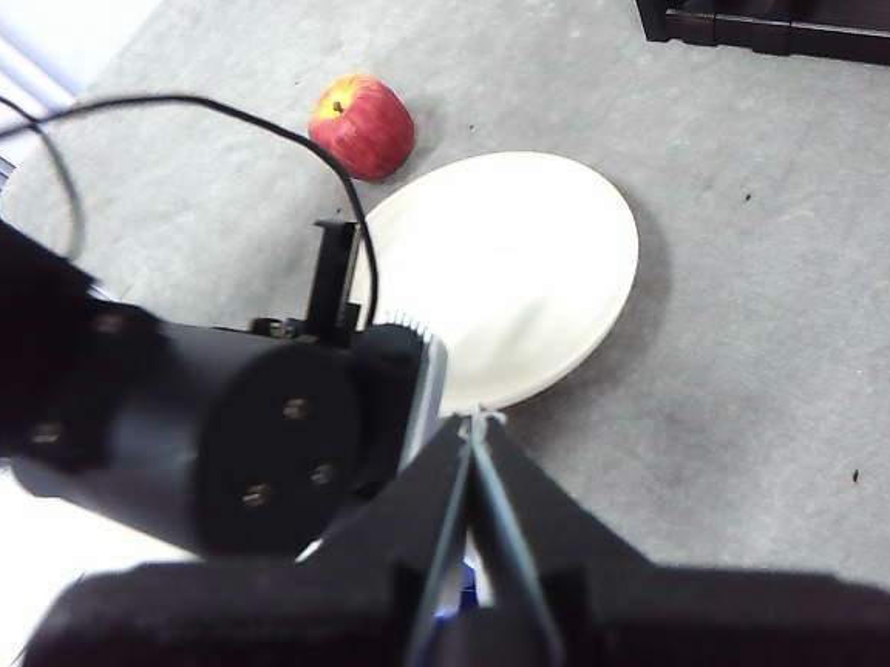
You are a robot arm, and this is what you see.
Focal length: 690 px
Lining up with the apple at (360,122) — what's the left/right and up/down move for the gripper?
(A) right 84mm and up 7mm
(B) left 84mm and up 7mm
Answer: (B)
does the gripper need to shift right to line up with the plate at (507,250)
(A) Yes
(B) No
Answer: (A)
Would the plate at (507,250) remain out ahead of the end effector after it moves 600mm forward?
(A) No
(B) Yes
Answer: (A)
How much more forward travel do the fingers need to be level with the apple at (360,122)?
(A) 711mm
(B) 1297mm
(C) 390mm
Answer: (C)
